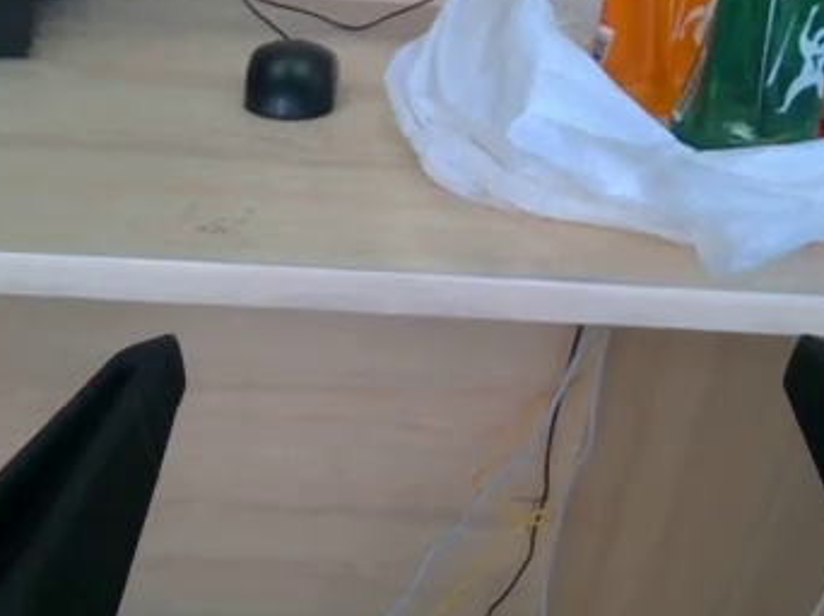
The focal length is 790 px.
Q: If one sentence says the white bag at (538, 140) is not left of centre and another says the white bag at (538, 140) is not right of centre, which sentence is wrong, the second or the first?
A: The second.
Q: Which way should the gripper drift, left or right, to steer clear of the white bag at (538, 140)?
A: Left.
